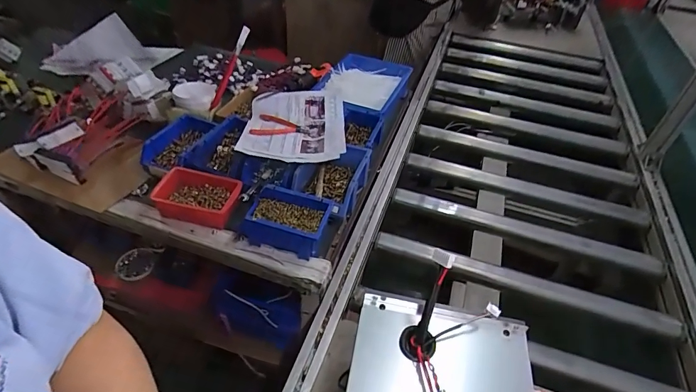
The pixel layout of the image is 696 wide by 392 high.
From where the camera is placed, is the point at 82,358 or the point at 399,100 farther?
the point at 399,100

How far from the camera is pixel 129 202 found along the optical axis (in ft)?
2.623

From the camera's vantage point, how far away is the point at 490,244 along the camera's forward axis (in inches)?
45.08

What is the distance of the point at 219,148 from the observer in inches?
34.60

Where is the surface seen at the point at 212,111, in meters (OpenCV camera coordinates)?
(-0.316, -0.198, 0.932)

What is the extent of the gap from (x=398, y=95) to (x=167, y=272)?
0.824 metres

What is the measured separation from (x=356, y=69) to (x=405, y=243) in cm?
58.0

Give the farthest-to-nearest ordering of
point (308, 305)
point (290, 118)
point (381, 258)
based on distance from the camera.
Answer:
point (290, 118) → point (381, 258) → point (308, 305)

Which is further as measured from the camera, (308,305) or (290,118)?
(290,118)

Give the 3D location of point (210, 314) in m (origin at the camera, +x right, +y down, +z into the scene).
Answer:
(-0.349, 0.300, 1.013)

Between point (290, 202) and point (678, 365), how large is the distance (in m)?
0.781

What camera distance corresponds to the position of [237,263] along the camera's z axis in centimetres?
73.3

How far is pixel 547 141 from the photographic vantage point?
1214mm

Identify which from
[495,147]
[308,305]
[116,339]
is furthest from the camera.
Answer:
[495,147]

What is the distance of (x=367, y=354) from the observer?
0.464m

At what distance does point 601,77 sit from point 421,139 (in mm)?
792

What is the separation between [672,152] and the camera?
3.382ft

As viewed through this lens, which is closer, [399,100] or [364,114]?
[364,114]

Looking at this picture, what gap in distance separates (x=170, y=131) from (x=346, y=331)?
604mm

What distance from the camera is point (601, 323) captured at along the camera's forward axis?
77.0cm

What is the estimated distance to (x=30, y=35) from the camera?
154.0cm

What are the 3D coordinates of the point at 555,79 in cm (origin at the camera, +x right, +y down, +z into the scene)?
(74.7, -42.1, 143.8)

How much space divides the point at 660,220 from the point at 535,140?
1.316 ft
